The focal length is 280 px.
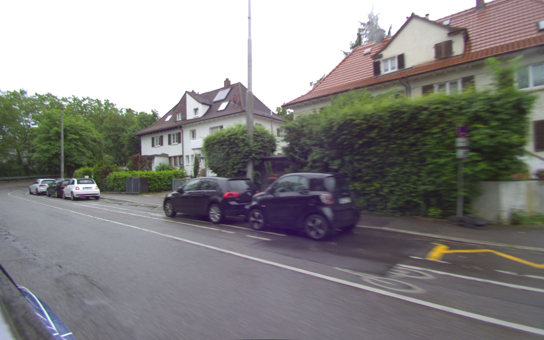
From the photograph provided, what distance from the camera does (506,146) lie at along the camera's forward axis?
282 inches

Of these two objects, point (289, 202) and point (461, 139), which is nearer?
point (289, 202)

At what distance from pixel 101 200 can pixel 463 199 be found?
20.5 m

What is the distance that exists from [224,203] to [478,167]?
6807mm

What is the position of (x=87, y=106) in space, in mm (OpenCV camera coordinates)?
(-40650, -13728, 63671)

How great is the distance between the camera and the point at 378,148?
8.86 meters

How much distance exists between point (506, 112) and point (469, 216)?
2.63 meters

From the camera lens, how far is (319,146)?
10.7 metres

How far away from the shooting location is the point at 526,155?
7.27 m

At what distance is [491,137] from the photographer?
23.1 feet

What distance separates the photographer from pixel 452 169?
7.49 meters

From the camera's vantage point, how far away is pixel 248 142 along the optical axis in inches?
494

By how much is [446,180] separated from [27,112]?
6797cm

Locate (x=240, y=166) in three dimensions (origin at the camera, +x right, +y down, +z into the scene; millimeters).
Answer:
(-1231, -116, 12807)

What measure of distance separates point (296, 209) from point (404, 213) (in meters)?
4.08

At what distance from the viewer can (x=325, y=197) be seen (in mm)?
6344

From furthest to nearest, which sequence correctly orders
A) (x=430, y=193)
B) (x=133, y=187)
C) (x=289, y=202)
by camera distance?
(x=133, y=187) > (x=430, y=193) > (x=289, y=202)

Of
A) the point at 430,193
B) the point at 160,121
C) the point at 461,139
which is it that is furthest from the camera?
the point at 160,121

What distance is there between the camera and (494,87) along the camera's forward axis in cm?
734

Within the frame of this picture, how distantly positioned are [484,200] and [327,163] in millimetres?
4546

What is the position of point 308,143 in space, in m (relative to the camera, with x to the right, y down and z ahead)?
(1.61, -0.98, 11.13)

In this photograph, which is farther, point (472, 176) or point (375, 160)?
point (375, 160)
